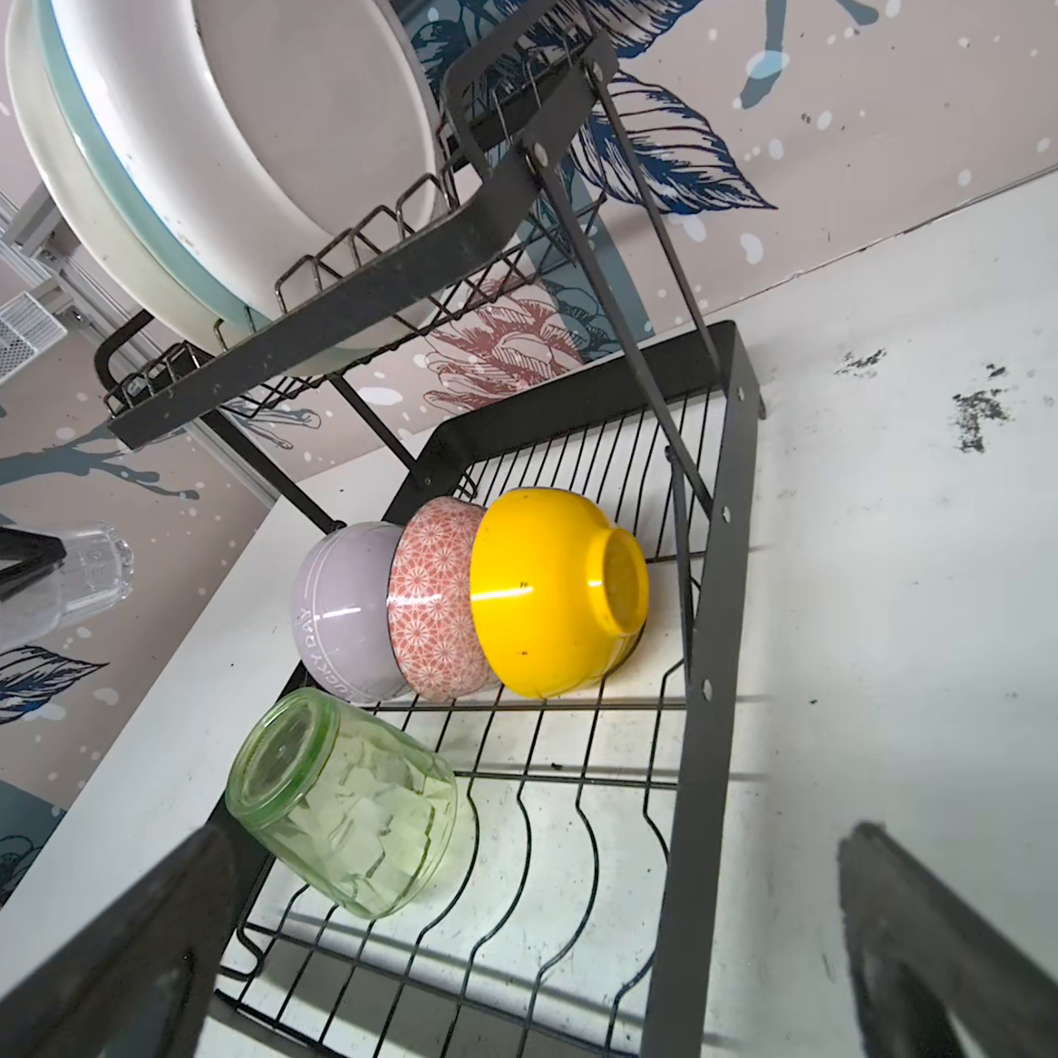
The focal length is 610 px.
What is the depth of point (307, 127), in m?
0.279
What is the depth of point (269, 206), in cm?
25.0
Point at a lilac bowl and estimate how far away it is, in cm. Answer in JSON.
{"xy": [343, 576], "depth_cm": 37.4}
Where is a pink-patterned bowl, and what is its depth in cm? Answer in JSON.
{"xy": [433, 636], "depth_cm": 32.5}
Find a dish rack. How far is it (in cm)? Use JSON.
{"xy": [548, 950], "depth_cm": 27.5}
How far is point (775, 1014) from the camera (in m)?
0.221
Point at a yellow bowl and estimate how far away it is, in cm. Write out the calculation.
Pixel: (560, 568)
Edges: (470, 593), (648, 593)
Span in pixels = 648 - 470 = 178 px
True span ≈ 9.2 cm
Depth = focal length · true span / span in pixels = 610 · 9.2 / 178 = 31.5 cm
